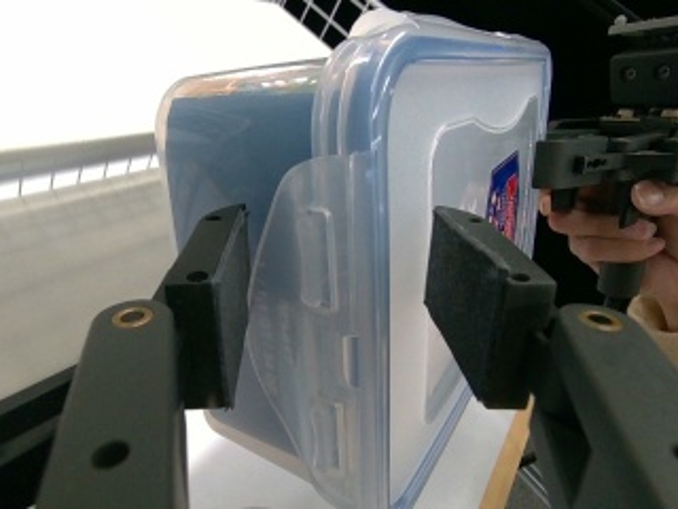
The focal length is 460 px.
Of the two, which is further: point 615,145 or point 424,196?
point 615,145

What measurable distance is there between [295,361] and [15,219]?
325mm

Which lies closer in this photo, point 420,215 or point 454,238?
point 454,238

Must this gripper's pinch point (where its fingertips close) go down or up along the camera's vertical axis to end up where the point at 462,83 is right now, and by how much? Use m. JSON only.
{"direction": "up", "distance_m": 0.058}

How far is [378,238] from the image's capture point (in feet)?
0.363

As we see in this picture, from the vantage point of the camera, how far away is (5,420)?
0.209 feet

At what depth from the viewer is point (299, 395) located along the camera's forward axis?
0.472 feet

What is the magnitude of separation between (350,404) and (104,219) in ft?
1.130

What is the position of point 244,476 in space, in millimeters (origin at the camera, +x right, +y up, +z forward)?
(-68, -160, 326)

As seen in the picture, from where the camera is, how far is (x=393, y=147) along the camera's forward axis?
118 millimetres

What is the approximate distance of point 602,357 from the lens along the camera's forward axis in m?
0.068

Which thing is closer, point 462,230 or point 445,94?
point 462,230

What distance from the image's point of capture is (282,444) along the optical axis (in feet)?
0.541

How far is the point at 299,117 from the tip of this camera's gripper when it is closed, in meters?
0.034

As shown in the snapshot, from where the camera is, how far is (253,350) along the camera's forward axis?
0.502 ft

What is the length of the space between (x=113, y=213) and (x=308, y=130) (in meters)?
0.347

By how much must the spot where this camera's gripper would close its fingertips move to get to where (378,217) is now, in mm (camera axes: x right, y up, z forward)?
(11, 4, 0)

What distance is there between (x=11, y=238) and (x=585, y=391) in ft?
1.290

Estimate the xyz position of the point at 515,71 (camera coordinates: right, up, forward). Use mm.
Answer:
(84, 87, 223)

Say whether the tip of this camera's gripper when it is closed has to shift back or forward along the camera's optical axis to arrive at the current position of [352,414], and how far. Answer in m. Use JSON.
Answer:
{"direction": "forward", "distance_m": 0.025}

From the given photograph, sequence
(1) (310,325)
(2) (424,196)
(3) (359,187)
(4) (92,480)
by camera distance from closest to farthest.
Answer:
(4) (92,480) < (3) (359,187) < (1) (310,325) < (2) (424,196)

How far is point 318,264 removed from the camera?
12.0cm

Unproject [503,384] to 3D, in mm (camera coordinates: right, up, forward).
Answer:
(31, -25, 90)

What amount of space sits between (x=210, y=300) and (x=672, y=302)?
0.350 meters

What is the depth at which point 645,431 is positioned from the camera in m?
0.054

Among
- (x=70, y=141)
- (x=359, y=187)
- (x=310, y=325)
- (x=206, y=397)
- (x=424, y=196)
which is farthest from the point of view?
(x=70, y=141)
